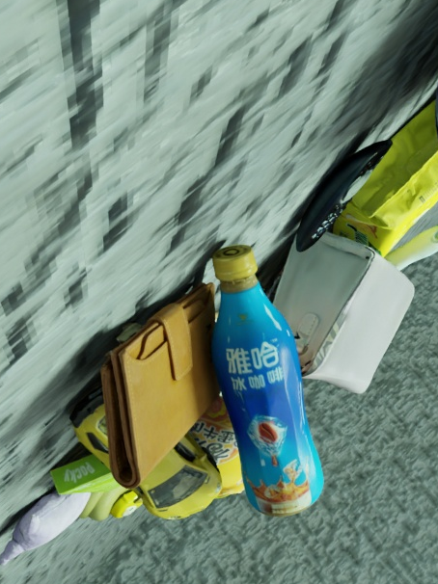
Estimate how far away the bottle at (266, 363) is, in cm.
67.9
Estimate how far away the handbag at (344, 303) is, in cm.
91.3
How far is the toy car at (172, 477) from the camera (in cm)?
70.1
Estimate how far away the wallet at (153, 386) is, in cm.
63.6
